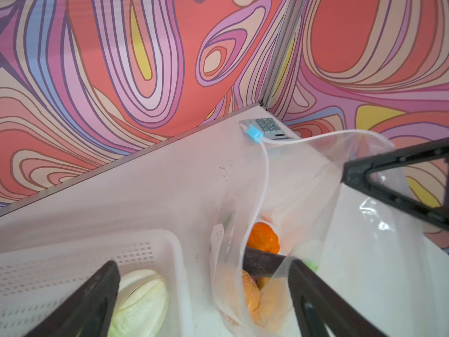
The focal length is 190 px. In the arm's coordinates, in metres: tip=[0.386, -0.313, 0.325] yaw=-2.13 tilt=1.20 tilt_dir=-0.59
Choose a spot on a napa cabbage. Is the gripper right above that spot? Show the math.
Napa cabbage: pixel (141, 303)
Going straight down, the gripper lands at: (188, 319)
Gap right in the picture ≈ -0.066 m
Gap up in the picture ≈ 0.019 m
Picture right, in the arm's axes = (cos(yaw), sin(yaw)) = (cos(-2.13), sin(-2.13)) = (-0.531, -0.848)
Picture up, in the arm's axes = (-sin(yaw), cos(yaw)) = (0.848, -0.531)
Move = gap right × picture right + gap up × picture up = -0.066 × (-0.531, -0.848) + 0.019 × (0.848, -0.531) = (0.051, 0.046) m
Target = tip + move = (0.386, -0.313) + (0.051, 0.046) = (0.437, -0.267) m
Distance to move = √(0.051² + 0.046²) = 0.069 m
Lined up (within 0.02 m)? 0.069 ≥ 0.02, so no
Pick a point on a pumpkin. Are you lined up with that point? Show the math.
Pumpkin: pixel (263, 237)
Going straight down, the gripper lands at: (188, 319)
Gap right in the picture ≈ 0.137 m
Gap up in the picture ≈ 0.117 m
Picture right, in the arm's axes = (cos(yaw), sin(yaw)) = (cos(-2.13), sin(-2.13)) = (-0.531, -0.848)
Picture up, in the arm's axes = (-sin(yaw), cos(yaw)) = (0.848, -0.531)
Move = gap right × picture right + gap up × picture up = 0.137 × (-0.531, -0.848) + 0.117 × (0.848, -0.531) = (0.026, -0.178) m
Target = tip + move = (0.386, -0.313) + (0.026, -0.178) = (0.412, -0.491) m
Distance to move = √(0.026² + (-0.178)²) = 0.180 m
Lined up (within 0.02 m)? 0.180 ≥ 0.02, so no
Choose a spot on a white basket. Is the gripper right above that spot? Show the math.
White basket: pixel (77, 262)
Going straight down, the gripper lands at: (188, 319)
Gap right in the picture ≈ -0.181 m
Gap up in the picture ≈ 0.072 m
Picture right, in the arm's axes = (cos(yaw), sin(yaw)) = (cos(-2.13), sin(-2.13)) = (-0.531, -0.848)
Picture up, in the arm's axes = (-sin(yaw), cos(yaw)) = (0.848, -0.531)
Move = gap right × picture right + gap up × picture up = -0.181 × (-0.531, -0.848) + 0.072 × (0.848, -0.531) = (0.157, 0.115) m
Target = tip + move = (0.386, -0.313) + (0.157, 0.115) = (0.543, -0.198) m
Distance to move = √(0.157² + 0.115²) = 0.195 m
Lined up (within 0.02 m)? 0.195 ≥ 0.02, so no
